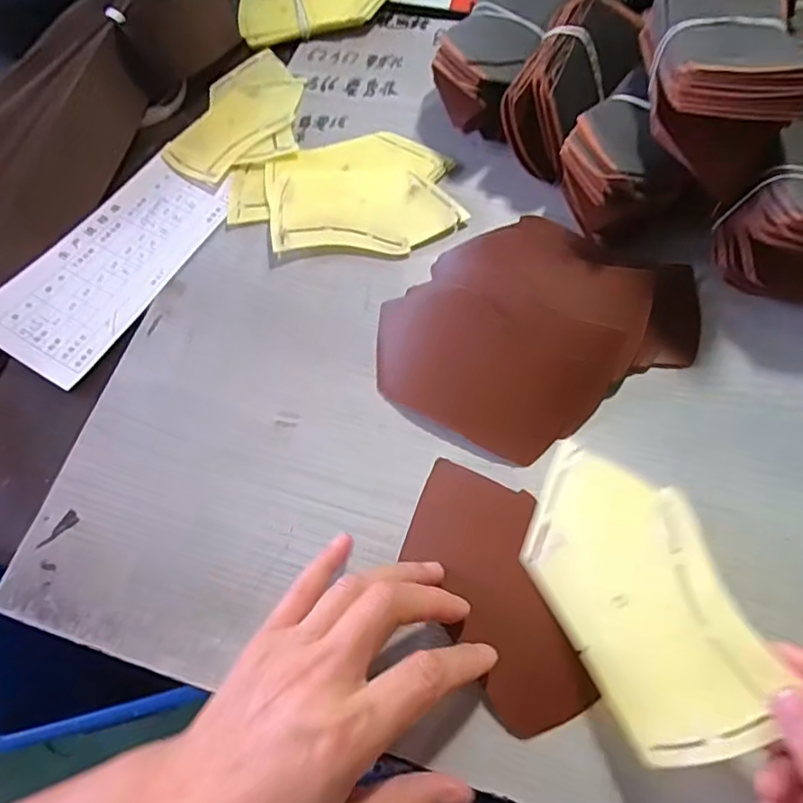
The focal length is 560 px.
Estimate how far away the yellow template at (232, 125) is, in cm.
46.1
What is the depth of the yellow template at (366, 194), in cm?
41.7
